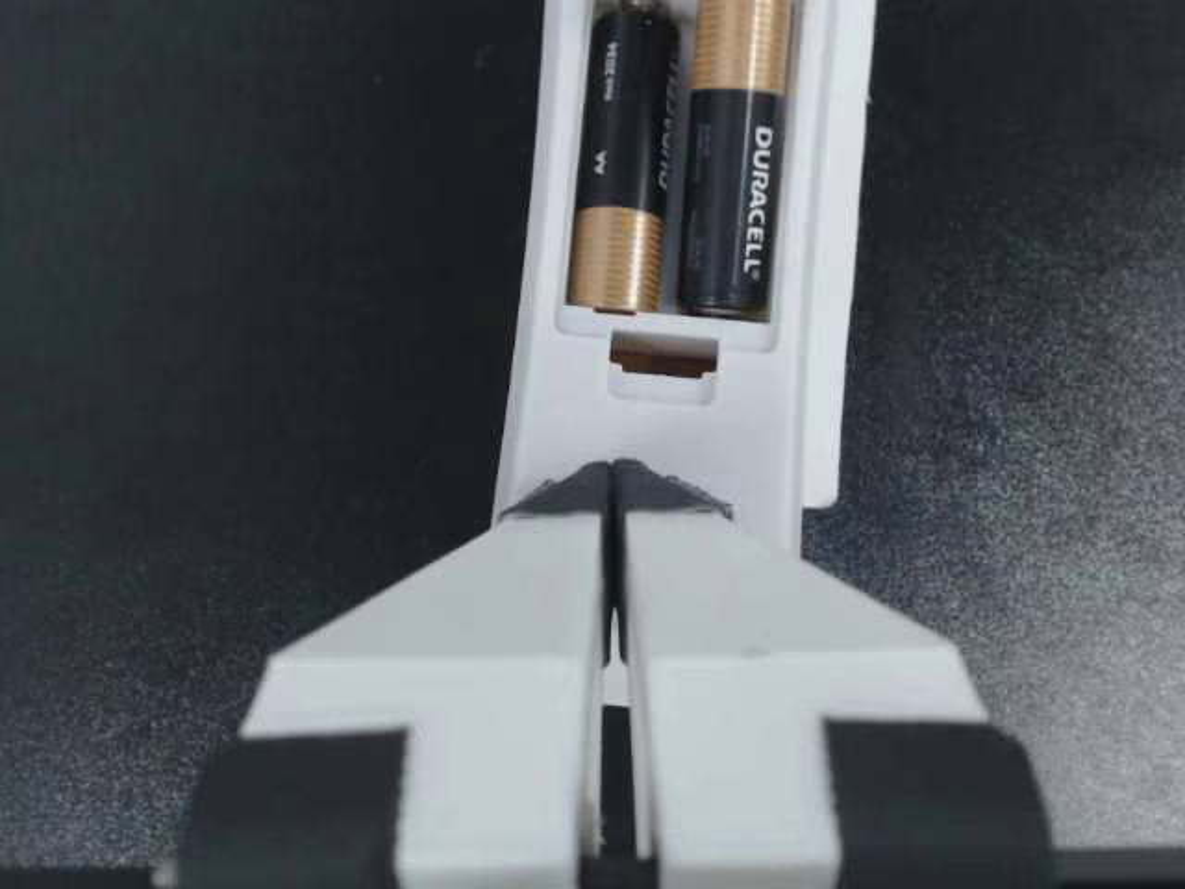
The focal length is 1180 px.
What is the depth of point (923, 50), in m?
0.21
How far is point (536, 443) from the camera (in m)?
0.17
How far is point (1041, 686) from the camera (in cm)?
19.6
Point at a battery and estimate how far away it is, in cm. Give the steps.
Position in the image: (623, 176)
Edge pixels: (581, 151), (670, 159)
Span in pixels = √((670 − 581)² + (159 − 151)²) = 89 px
Actual span ≈ 1.3 cm
Distance from the camera = focal length × actual span / span in pixels = 1180 × 1.3 / 89 = 17.2 cm
